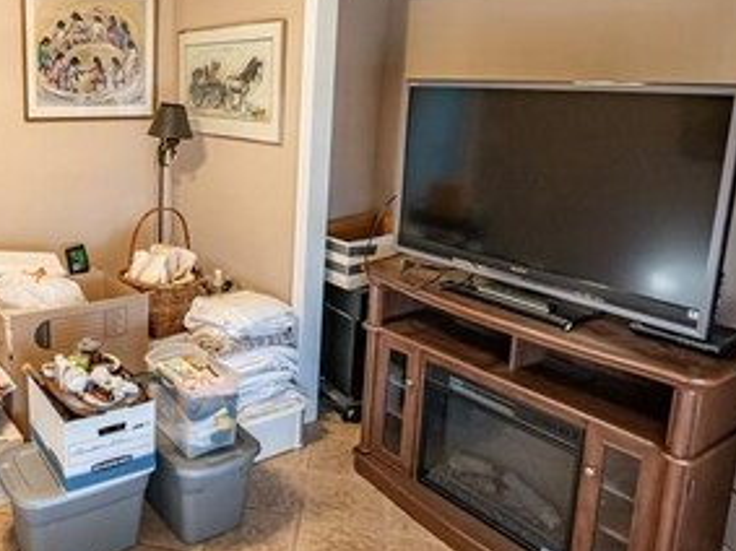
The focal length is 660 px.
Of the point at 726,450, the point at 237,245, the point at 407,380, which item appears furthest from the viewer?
the point at 237,245

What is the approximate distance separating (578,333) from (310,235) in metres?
1.21

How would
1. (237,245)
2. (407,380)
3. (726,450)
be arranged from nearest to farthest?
1. (726,450)
2. (407,380)
3. (237,245)

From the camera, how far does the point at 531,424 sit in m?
2.37

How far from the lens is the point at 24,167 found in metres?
3.16

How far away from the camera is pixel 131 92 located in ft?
11.3

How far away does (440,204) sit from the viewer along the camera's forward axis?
2.57 metres

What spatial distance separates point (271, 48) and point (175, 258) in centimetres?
110

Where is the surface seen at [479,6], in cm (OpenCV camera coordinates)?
(45, -117, 298)

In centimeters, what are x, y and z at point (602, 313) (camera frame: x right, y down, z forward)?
(67, 10, 232)

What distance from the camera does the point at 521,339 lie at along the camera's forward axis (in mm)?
2309

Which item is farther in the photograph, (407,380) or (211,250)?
(211,250)

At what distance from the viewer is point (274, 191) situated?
308cm

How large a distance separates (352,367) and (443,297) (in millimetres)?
1029

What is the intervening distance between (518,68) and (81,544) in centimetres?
244

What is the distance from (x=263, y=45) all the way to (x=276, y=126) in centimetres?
38

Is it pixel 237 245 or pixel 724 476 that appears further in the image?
pixel 237 245

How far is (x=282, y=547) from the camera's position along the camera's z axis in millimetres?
2460

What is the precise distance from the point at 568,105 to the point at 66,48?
2422 mm

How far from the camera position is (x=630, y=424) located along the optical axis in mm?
2182

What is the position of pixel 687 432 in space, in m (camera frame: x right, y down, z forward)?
(0.76, 0.38, 2.03)

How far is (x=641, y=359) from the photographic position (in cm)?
205
